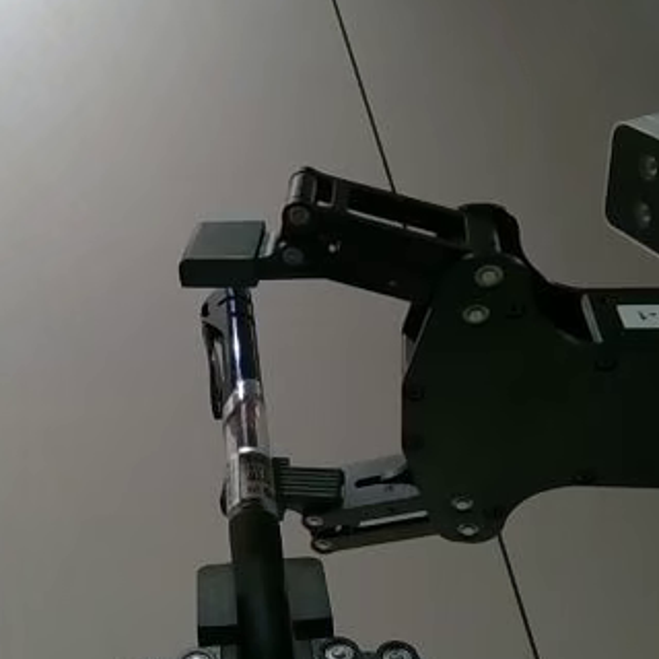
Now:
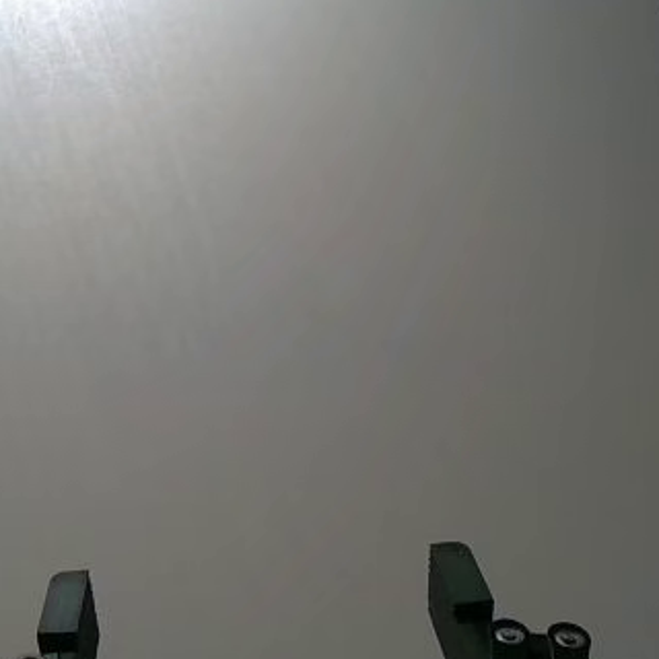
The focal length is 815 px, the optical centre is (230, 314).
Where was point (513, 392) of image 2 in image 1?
[136, 378]
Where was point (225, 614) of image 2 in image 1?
out of view
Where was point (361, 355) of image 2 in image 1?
out of view
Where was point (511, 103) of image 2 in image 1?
[195, 115]
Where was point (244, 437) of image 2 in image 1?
out of view
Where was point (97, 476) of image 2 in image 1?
out of view
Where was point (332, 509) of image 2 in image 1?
out of view
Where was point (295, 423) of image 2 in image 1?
out of view
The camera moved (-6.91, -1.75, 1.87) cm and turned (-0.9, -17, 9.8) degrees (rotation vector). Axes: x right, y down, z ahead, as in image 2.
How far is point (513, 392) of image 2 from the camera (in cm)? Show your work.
Same point in image 1: (136, 378)
Lens distortion: small
Corrected for the turn = (136, 378) rotated by (0.9, 17, -9.8) degrees = (390, 360)
Shift in x = 390 - 513 = -123 px
Pixels from centre = 390 - 230 = 160 px
Depth = (focal length * move right - pixels from centre * move ahead) / shift = (815 * (-6.91) - 160 * 1.87) / (-123) = (-5631.65 - 299.2) / (-123) = -5930.85 / (-123) = 48.2 cm
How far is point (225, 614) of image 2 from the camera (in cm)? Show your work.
Same point in image 1: out of view, so can't triangulate
Depth ~ 40.7 cm
